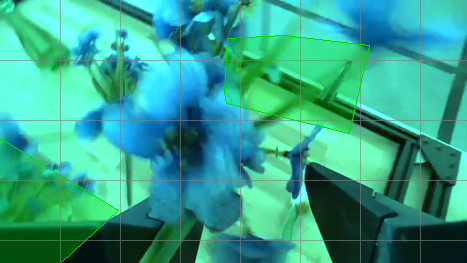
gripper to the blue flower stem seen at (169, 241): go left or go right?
left
